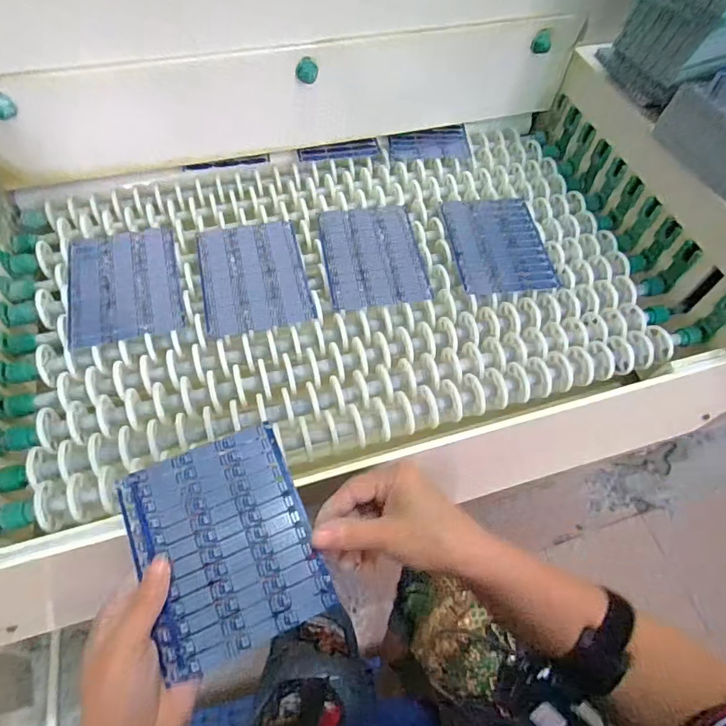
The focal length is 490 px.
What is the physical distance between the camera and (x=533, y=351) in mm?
517

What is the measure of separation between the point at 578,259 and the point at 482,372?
0.207 m

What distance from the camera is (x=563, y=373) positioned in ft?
1.646

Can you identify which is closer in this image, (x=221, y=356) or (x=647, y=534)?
(x=221, y=356)

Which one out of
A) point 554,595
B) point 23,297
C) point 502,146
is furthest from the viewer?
point 502,146

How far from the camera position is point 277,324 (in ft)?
1.626

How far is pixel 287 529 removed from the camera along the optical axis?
356 mm

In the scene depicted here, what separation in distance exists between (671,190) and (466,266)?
0.767 ft

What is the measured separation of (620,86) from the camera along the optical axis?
22.31 inches

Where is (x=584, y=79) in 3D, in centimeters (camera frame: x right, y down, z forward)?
(27.9, -35.8, 61.7)

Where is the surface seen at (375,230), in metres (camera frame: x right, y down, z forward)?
(0.015, -0.152, 0.565)

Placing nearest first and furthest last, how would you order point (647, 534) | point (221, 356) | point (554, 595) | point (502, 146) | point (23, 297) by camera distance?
point (554, 595)
point (221, 356)
point (23, 297)
point (502, 146)
point (647, 534)

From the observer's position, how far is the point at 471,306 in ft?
1.746

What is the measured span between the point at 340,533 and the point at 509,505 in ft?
3.805

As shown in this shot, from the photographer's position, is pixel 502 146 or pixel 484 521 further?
pixel 484 521

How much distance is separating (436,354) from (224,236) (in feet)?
0.887

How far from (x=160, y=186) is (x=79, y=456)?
0.335 meters

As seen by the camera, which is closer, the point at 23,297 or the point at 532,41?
the point at 23,297

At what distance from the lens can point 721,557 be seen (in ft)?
4.552

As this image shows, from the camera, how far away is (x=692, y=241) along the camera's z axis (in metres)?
0.526

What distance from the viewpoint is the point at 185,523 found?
352 millimetres

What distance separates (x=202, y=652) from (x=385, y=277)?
1.223 ft

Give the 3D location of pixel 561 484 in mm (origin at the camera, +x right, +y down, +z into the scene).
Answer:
(558, 343, 1377)
